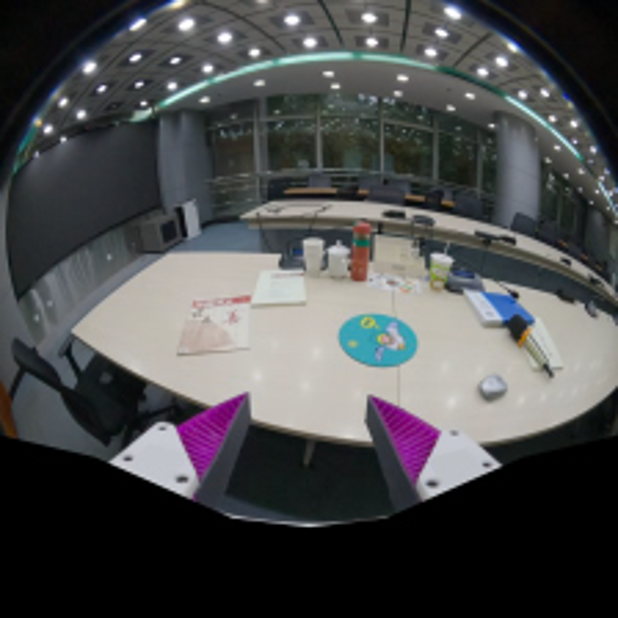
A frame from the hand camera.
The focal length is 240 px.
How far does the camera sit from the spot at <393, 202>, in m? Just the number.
2.703

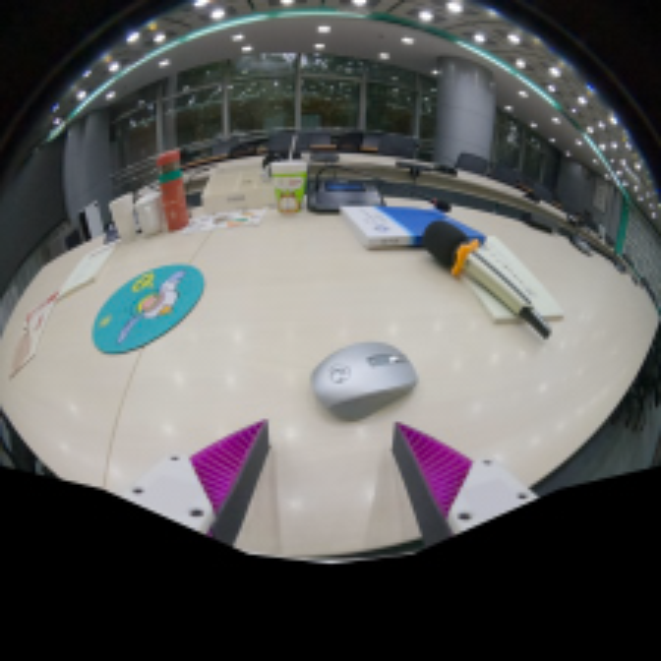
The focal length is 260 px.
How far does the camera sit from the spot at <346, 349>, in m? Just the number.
0.234

